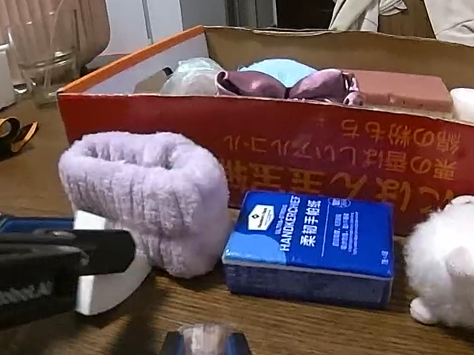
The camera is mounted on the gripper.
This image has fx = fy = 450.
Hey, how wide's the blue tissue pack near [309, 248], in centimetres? 7.3 centimetres
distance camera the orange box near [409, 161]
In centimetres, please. 20.1 centimetres
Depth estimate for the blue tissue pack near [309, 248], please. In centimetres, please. 19.0 centimetres
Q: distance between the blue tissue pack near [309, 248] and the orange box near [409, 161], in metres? 0.070 metres
